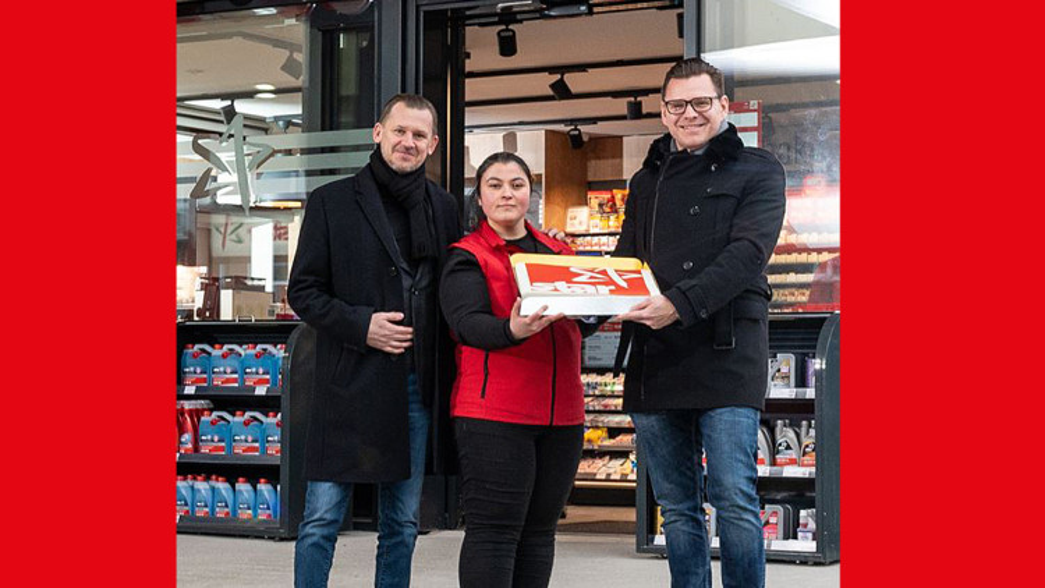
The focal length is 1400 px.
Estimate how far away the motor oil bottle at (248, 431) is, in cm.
688.7
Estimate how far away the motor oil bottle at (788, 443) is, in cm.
572.3
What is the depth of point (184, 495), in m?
7.004
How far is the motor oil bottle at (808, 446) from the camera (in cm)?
568.8
